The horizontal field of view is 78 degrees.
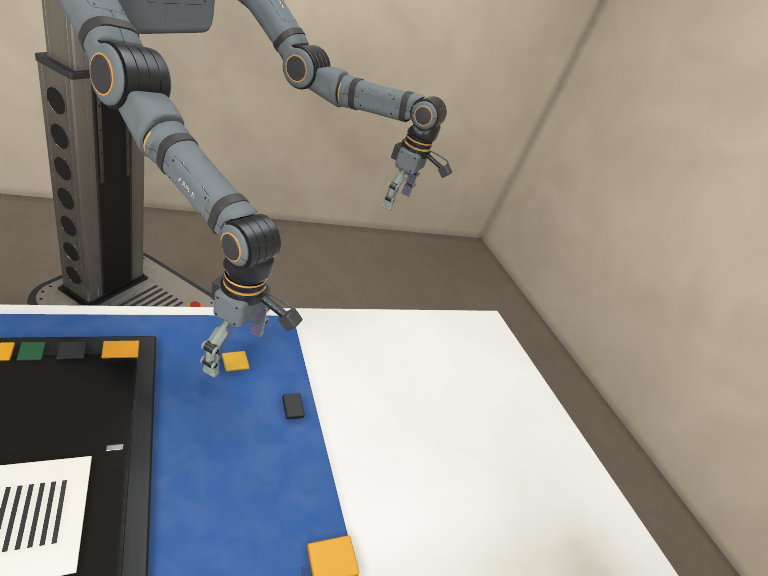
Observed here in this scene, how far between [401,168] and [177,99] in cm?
141.6

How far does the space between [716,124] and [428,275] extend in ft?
4.637

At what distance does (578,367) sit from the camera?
2.381 meters

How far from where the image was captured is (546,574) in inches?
27.48

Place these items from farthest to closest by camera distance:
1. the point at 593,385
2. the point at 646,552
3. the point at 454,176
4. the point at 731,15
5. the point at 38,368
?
the point at 454,176 → the point at 593,385 → the point at 731,15 → the point at 646,552 → the point at 38,368

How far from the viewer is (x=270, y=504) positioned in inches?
25.48

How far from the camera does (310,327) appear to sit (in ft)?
3.095

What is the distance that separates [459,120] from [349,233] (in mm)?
850

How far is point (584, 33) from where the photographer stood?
7.921ft

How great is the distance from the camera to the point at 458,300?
98.89 inches

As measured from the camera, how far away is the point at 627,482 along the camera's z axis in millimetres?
1890

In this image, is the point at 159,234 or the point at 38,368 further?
the point at 159,234

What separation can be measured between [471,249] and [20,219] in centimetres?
230.2

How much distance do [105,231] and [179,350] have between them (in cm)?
74.9

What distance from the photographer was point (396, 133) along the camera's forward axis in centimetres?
246.0

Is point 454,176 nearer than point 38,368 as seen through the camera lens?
No

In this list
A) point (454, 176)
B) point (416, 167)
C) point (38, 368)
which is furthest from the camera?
point (454, 176)

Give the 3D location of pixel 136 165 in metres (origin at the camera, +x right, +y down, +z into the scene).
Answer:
(-0.687, -0.340, 1.319)

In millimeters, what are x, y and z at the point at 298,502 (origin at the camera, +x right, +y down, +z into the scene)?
(-119, 298, 661)

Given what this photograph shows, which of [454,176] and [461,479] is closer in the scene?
[461,479]

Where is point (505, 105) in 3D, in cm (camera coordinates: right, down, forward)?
(65.2, -97.9, 254.9)

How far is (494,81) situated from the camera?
7.993ft

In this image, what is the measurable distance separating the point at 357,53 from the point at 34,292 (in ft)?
5.201
